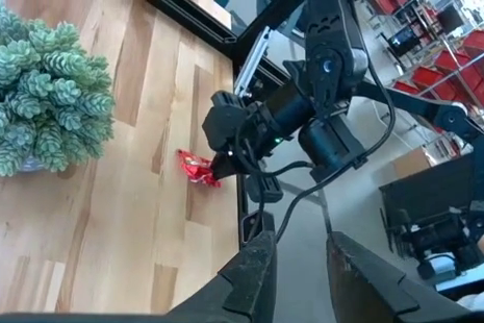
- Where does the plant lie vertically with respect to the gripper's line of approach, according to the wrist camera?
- Jog 4.1 cm up.
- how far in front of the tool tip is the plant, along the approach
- Looks like 17.6 cm.
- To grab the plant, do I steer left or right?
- Left, as far as I can tell.
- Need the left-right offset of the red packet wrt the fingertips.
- Roughly 12.9 cm to the left for the red packet.
